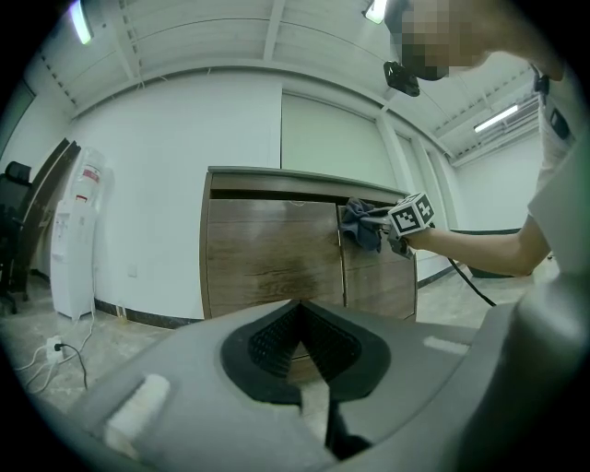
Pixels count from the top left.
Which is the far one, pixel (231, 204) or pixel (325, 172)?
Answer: pixel (325, 172)
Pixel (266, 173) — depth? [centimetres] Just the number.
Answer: 36.4
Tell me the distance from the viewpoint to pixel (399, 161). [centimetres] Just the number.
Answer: 143.3
